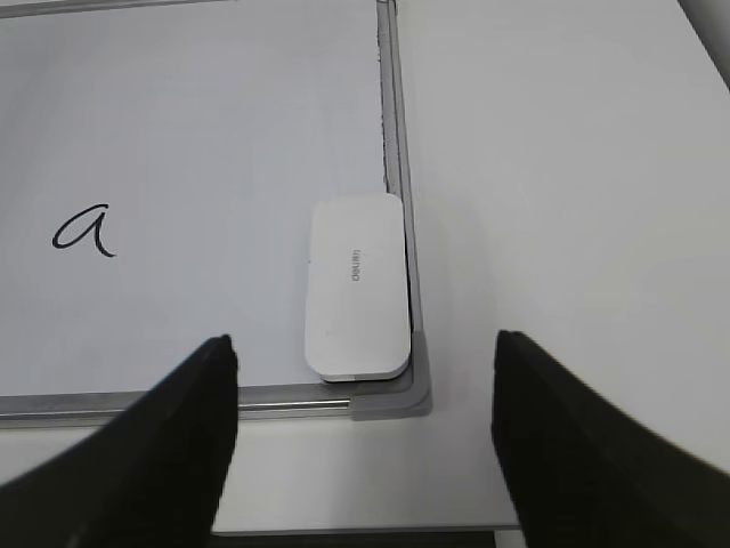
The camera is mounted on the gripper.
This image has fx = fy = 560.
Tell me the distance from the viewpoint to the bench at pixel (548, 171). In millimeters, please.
437 millimeters
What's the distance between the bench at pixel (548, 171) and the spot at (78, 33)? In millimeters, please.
492 millimeters
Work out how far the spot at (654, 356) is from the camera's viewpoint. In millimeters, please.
346 millimeters
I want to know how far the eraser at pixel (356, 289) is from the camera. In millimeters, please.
351 millimeters
